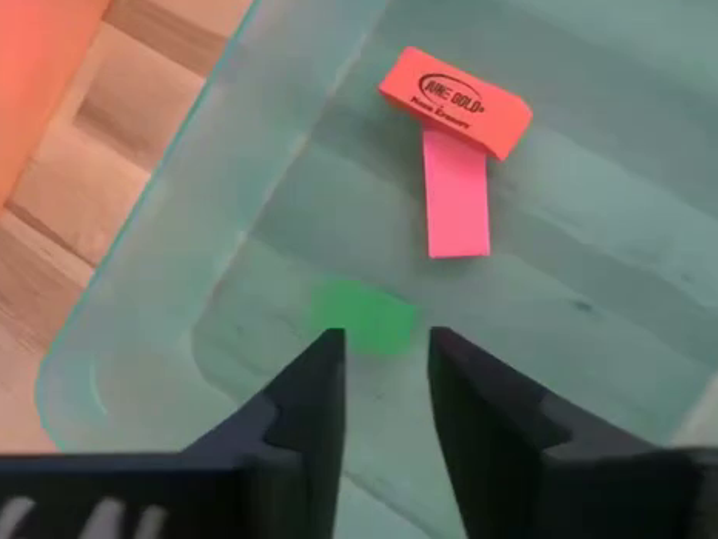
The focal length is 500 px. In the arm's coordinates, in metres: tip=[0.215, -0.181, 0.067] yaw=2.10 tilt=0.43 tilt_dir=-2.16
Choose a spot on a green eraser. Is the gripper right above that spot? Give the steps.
Green eraser: at (367, 314)
Where the gripper would land: (414, 317)
Gap right in the image: about -0.017 m
Gap up in the image: about 0.000 m
Image right, in the arm's axes = (cos(yaw), sin(yaw)) = (cos(2.10), sin(2.10)) = (-0.505, 0.863)
Image up, in the arm's axes = (-sin(yaw), cos(yaw)) = (-0.863, -0.505)
Move = gap right * image right + gap up * image up = -0.017 * (-0.505, 0.863) + 0.000 * (-0.863, -0.505) = (0.009, -0.015) m
Target = tip + move = (0.215, -0.181) + (0.009, -0.015) = (0.224, -0.196) m
Distance to move = sqrt(0.009^2 + (-0.015)^2) = 0.017 m
Lined up (within 0.02 m)? 0.017 < 0.02, so yes
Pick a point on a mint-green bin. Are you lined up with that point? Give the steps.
Mint-green bin: at (706, 216)
Where the gripper would land: (414, 317)
Gap right in the image: about 0.099 m
Gap up in the image: about 0.036 m
Image right, in the arm's axes = (cos(yaw), sin(yaw)) = (cos(2.10), sin(2.10)) = (-0.505, 0.863)
Image up, in the arm's axes = (-sin(yaw), cos(yaw)) = (-0.863, -0.505)
Move = gap right * image right + gap up * image up = 0.099 * (-0.505, 0.863) + 0.036 * (-0.863, -0.505) = (-0.081, 0.067) m
Target = tip + move = (0.215, -0.181) + (-0.081, 0.067) = (0.134, -0.114) m
Distance to move = sqrt((-0.081)^2 + 0.067^2) = 0.105 m
Lined up (within 0.02 m)? 0.105 >= 0.02, so no
